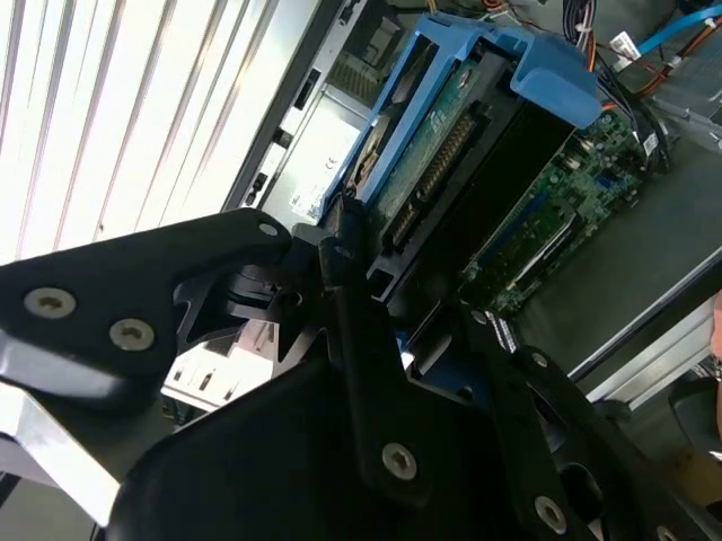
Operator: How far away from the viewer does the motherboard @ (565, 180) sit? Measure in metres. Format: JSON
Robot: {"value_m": 0.464}
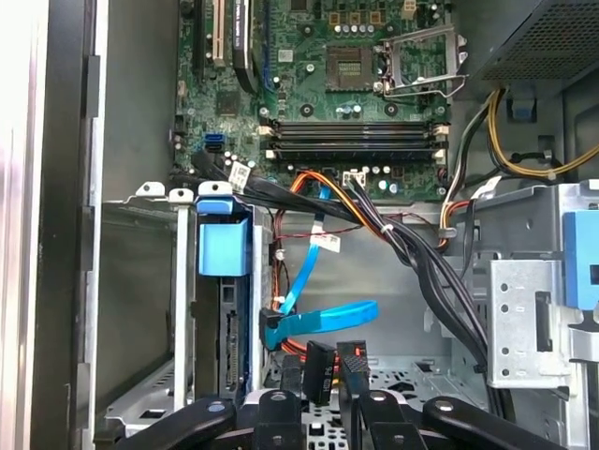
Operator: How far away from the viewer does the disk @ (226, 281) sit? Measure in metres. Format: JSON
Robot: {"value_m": 0.192}
